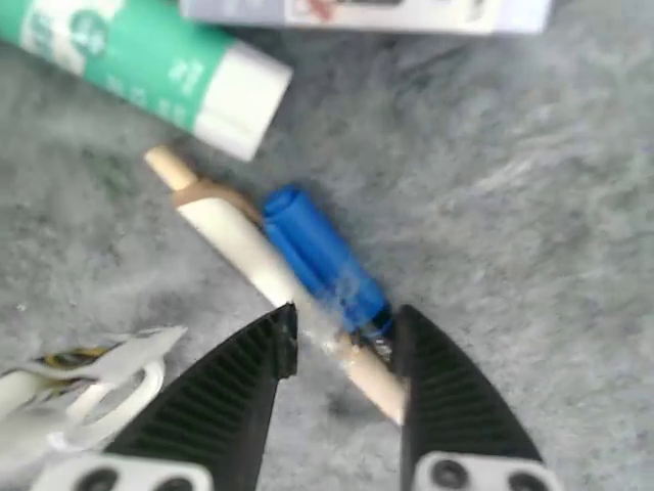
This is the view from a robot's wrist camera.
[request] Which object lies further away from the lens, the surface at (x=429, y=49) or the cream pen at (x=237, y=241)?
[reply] Looks like the cream pen at (x=237, y=241).
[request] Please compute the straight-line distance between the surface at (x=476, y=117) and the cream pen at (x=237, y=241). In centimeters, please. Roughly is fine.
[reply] About 7 cm apart.
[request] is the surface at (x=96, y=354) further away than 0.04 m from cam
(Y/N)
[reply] Y.
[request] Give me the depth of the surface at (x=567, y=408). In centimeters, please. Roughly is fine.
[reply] 15 cm from the camera.
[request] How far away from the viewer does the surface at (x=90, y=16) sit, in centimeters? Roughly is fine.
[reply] I'd estimate 8 cm.
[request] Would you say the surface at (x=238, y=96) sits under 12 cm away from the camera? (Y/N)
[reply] Y.
